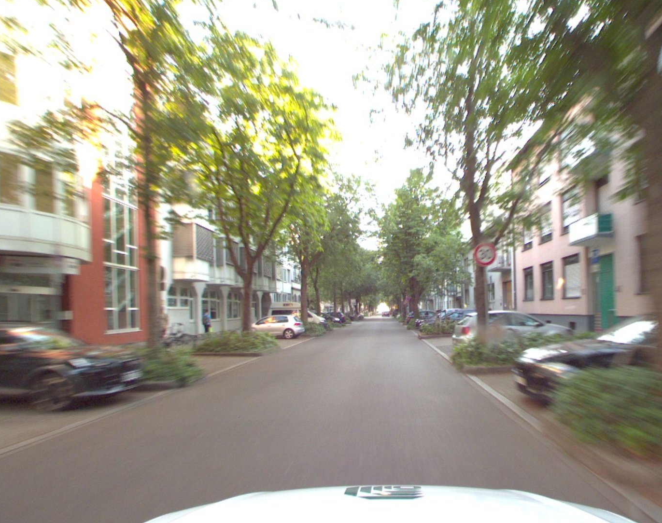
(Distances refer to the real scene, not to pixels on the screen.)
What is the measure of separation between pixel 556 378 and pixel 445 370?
6501mm

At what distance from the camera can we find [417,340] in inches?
932

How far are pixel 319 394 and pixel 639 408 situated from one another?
552 centimetres

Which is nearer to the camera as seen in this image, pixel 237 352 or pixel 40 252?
pixel 40 252

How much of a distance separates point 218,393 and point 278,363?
5527mm

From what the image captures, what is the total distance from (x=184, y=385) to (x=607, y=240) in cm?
1591

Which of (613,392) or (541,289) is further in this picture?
(541,289)

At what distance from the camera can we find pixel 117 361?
8.86 metres

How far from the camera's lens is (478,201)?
505 inches

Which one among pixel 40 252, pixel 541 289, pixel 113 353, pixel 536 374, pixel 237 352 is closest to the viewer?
pixel 536 374

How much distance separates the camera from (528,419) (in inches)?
238

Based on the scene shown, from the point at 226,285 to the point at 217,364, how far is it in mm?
18359

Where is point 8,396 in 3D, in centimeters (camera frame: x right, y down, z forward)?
(-547, 233, 845)

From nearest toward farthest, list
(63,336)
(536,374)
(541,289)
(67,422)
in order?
(536,374) < (67,422) < (63,336) < (541,289)

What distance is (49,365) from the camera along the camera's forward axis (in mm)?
8315

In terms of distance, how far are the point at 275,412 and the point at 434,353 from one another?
1036 centimetres

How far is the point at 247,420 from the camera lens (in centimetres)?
660

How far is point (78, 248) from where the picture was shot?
1648cm

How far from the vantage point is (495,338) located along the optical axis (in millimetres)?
12667

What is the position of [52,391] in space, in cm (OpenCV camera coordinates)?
(-464, 220, 827)

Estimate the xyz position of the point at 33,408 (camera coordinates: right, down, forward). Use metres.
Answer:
(-5.18, 2.60, 8.62)

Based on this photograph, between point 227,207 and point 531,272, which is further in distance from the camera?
point 531,272

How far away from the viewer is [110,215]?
836 inches
